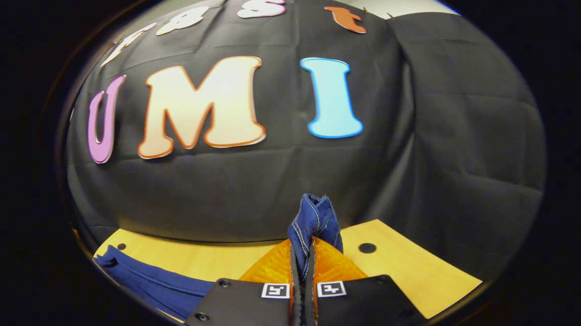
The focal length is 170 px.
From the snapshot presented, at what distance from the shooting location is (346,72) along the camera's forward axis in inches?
16.48

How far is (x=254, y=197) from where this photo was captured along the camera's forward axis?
419mm

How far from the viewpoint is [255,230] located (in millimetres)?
437

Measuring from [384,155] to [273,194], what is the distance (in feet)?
1.34

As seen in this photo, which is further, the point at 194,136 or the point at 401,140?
the point at 401,140

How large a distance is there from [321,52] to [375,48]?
0.880 ft

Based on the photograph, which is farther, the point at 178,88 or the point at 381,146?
the point at 381,146

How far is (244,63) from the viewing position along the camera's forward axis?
1.138ft

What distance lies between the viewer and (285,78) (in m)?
0.39

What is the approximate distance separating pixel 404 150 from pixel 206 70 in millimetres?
738

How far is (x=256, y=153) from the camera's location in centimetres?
40.1

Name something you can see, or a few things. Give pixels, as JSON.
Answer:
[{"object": "tabletop", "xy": [367, 247]}, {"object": "raised waist", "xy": [318, 217]}, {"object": "jeans", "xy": [143, 281]}]

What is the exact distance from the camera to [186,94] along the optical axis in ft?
1.08

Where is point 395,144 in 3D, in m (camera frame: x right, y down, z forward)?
(0.384, -0.081, 0.515)

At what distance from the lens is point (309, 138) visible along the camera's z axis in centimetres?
42.6

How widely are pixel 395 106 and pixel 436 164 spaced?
298 mm

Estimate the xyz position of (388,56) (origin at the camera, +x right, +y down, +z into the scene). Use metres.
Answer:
(0.385, -0.500, 0.442)
